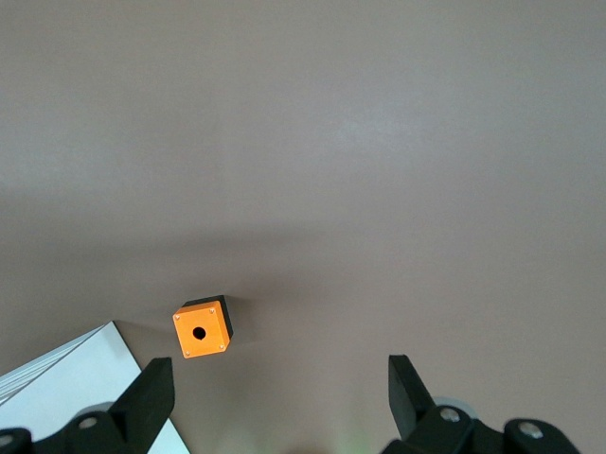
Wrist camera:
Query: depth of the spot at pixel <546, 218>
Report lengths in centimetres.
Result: Around 61.3cm.
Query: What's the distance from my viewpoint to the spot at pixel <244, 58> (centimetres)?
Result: That's 58.6cm.
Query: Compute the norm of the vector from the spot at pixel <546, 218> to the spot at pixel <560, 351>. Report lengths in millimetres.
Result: Looks like 244mm.
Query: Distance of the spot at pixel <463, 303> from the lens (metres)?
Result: Approximately 0.640m.
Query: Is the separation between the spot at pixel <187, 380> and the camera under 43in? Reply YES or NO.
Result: YES
